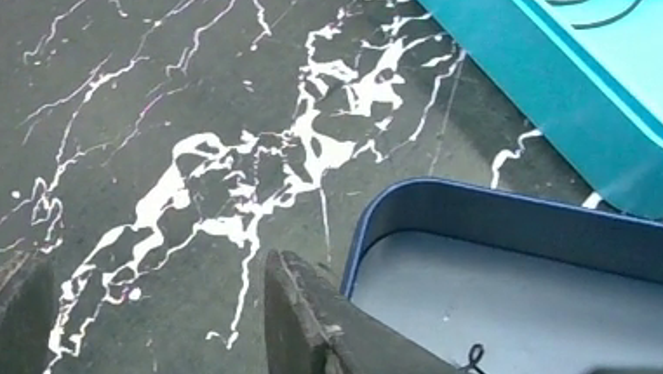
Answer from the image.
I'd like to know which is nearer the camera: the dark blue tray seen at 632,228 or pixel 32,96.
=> The dark blue tray seen at 632,228.
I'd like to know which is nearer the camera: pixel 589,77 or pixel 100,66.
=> Pixel 589,77.
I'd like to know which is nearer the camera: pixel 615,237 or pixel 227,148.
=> Pixel 615,237.
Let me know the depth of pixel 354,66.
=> 32.8 cm.
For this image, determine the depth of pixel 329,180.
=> 30.9 cm.
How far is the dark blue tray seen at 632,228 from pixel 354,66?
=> 13.1 cm.
